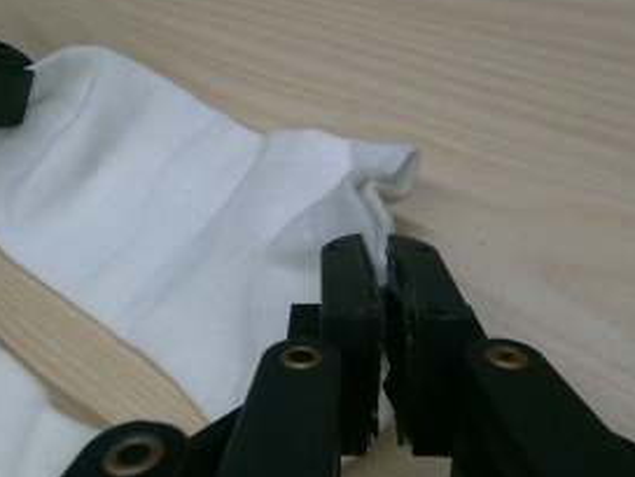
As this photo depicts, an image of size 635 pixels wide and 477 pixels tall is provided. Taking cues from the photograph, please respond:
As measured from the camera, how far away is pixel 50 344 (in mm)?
151

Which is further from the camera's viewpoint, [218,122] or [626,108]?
[218,122]

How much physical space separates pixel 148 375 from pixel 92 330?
2.6 cm

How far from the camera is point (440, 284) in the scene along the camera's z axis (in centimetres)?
8.3

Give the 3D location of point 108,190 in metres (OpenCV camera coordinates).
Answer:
(-0.072, -0.017, 0.178)

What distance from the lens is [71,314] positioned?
0.155 meters

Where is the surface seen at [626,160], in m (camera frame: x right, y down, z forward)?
(0.093, -0.023, 0.149)

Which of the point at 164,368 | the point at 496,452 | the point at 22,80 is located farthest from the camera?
the point at 22,80

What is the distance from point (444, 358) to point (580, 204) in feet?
0.311

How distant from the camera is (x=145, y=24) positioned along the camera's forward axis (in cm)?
23.0

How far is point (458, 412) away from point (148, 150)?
5.82 inches

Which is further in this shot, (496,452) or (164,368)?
(164,368)

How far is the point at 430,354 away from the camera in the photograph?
0.074m

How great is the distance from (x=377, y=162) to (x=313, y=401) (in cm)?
8.8

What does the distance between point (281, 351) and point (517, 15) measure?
6.97 inches

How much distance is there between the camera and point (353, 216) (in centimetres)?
12.2

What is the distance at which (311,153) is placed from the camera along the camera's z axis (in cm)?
15.9

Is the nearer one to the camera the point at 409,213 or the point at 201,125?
the point at 409,213

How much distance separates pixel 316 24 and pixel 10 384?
16.7 cm

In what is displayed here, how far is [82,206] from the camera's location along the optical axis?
176 mm

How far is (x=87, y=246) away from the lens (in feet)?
0.550

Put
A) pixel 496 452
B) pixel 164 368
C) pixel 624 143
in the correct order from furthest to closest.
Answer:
pixel 624 143, pixel 164 368, pixel 496 452

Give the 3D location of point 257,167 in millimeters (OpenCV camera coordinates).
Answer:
(-19, -23, 168)
